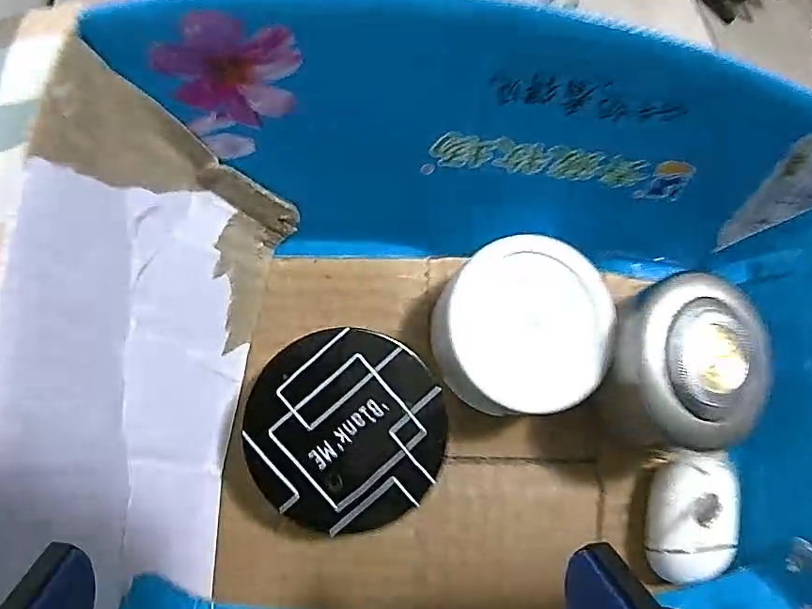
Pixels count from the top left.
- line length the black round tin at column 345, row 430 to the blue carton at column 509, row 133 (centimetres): 11.7
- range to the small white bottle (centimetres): 19.9
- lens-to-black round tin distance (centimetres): 19.9
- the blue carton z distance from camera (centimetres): 17.4
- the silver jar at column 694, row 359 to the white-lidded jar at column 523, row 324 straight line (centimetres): 6.5
